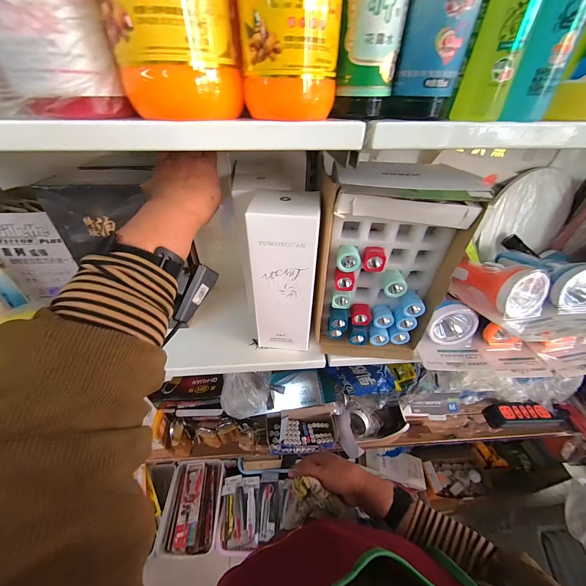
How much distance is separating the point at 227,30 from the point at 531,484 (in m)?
1.613

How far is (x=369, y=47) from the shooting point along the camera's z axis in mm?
183

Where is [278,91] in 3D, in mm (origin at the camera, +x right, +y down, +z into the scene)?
(-11, -157, 197)

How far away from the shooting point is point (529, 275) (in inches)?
14.44

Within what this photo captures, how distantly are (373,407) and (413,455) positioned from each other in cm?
56.6

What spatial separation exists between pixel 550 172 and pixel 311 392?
0.659 m

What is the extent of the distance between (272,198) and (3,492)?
11.99 inches

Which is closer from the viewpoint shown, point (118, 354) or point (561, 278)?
point (118, 354)

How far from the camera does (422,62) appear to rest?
0.189 meters

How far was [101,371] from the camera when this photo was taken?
17.7cm

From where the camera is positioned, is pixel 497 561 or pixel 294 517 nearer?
pixel 497 561

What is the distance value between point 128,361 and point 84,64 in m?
0.216

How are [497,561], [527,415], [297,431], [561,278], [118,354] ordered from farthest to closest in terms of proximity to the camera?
[527,415], [297,431], [561,278], [497,561], [118,354]

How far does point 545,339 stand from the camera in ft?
1.197

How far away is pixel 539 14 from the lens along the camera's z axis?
17.6cm

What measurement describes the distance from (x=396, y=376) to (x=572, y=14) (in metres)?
0.579

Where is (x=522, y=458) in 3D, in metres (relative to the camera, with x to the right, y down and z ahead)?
(0.963, 0.695, 1.062)

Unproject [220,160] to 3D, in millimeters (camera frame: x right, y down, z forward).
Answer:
(-111, -204, 388)

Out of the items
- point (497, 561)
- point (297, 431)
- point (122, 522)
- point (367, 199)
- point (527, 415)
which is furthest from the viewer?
point (527, 415)

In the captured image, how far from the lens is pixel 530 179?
50.0 centimetres

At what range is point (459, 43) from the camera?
0.592ft

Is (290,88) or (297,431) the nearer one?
(290,88)

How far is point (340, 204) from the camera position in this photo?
0.286m
